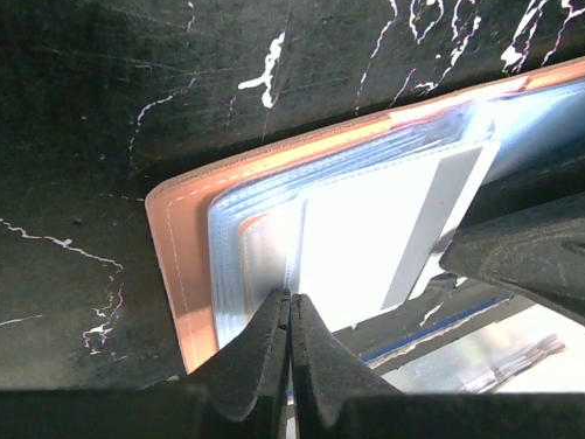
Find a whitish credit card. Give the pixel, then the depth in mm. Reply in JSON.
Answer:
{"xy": [357, 249], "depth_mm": 145}

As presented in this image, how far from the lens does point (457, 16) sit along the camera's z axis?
0.351 ft

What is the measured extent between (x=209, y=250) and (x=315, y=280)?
0.04 metres

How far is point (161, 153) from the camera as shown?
0.10 metres

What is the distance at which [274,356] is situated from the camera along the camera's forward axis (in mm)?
94

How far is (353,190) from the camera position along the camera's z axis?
12.2 centimetres

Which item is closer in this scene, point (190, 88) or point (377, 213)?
point (190, 88)

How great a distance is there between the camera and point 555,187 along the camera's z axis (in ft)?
0.51

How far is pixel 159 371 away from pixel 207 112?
0.12m

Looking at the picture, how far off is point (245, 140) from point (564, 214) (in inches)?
3.77

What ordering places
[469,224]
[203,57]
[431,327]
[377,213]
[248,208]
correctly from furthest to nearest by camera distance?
[431,327], [469,224], [377,213], [248,208], [203,57]

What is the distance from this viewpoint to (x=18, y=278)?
106 mm

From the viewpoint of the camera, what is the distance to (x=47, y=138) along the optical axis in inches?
3.28

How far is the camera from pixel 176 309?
0.438 feet

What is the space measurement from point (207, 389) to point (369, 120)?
0.227 ft

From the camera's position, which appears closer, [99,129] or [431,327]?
[99,129]

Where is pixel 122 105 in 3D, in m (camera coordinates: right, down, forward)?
(-0.029, -0.019, 0.085)

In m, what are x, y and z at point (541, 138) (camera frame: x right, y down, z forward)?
(0.075, -0.024, 0.153)
